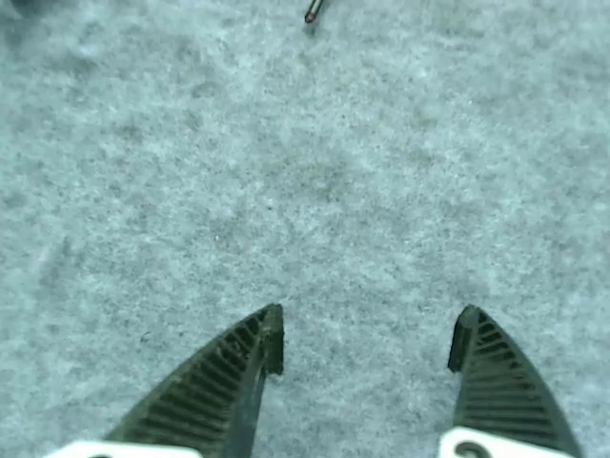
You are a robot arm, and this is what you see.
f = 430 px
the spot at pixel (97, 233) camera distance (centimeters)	13
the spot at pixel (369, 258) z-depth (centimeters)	13
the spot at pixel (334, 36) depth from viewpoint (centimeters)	14
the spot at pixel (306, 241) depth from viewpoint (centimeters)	13
